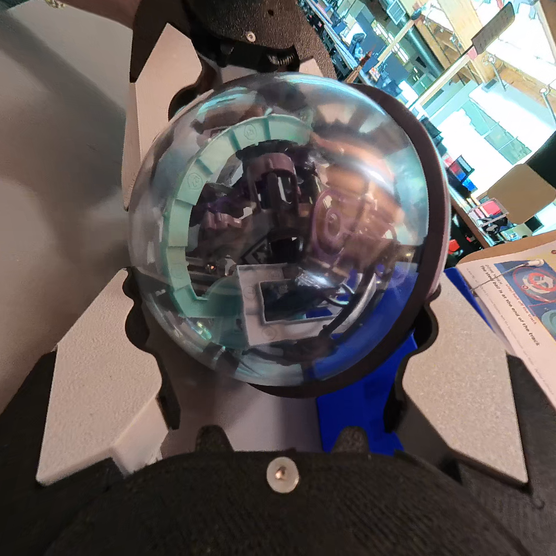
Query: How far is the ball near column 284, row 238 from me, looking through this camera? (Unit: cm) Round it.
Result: That's 10 cm.
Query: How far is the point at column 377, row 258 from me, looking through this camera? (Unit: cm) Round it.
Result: That's 10 cm.
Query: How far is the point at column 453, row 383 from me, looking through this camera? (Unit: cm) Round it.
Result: That's 7 cm.
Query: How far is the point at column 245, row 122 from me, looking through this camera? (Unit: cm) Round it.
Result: That's 11 cm.
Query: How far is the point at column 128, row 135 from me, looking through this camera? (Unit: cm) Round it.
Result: That's 15 cm.
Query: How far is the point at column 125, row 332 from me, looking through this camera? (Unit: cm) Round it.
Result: That's 9 cm.
